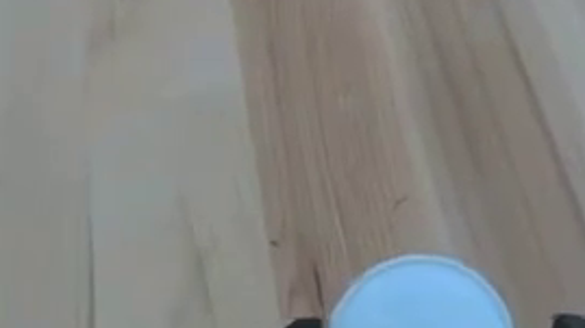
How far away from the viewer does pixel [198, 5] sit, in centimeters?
21.9 centimeters

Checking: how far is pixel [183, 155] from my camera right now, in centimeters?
19.3 centimeters

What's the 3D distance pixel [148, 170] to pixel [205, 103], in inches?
1.0 inches

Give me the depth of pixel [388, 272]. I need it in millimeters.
101 millimeters

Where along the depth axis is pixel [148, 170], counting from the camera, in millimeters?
192 millimeters

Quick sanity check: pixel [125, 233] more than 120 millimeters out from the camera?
Yes

